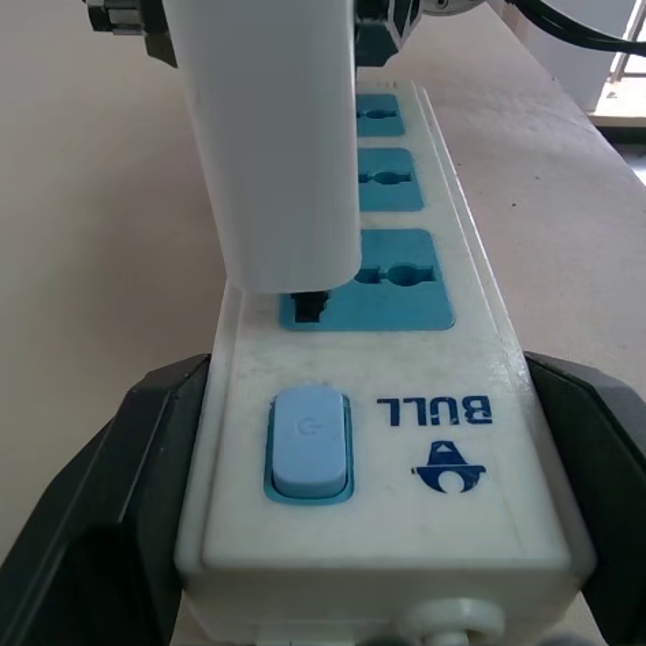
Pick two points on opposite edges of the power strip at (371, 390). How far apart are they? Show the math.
True span ≈ 5.8 cm
Edge pixels: (194, 454), (516, 339)
Span in pixels = sqrt((516 - 194)^2 + (454 - 339)^2) = 342 px
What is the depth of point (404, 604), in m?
0.074
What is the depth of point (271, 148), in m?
0.069
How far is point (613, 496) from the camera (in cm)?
6.6
